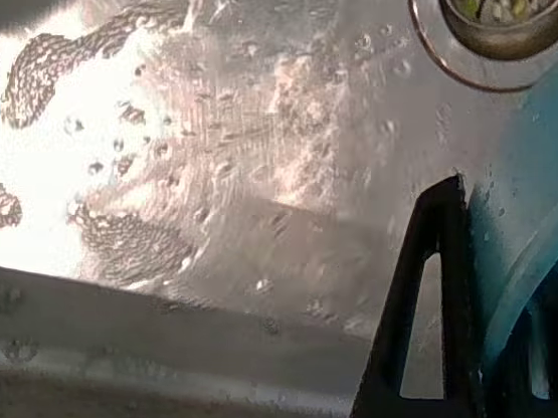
Input: So how far away from us is the spot at pixel 212,131 in this picture?
Output: 32.1 centimeters
Input: So how far away from us is the spot at pixel 167,351 in this picture?
Output: 35.1 centimeters
Input: So how far away from us is the spot at pixel 63,47 in this picture?
Output: 30.1 centimeters
Input: So how far away from us is the spot at pixel 218,306 in this picture?
Output: 34.9 centimeters
Input: So how far away from us is the spot at pixel 225,186 in this picture?
Output: 33.1 centimeters
Input: So how far away from us is the spot at pixel 184,295 in this picture?
Output: 34.5 centimeters
Input: How far into the scene is the spot at pixel 251,135, counting from the camera?
Output: 32.4 centimeters
Input: how far the spot at pixel 225,186 from the spot at pixel 251,135
Output: 2.9 centimeters
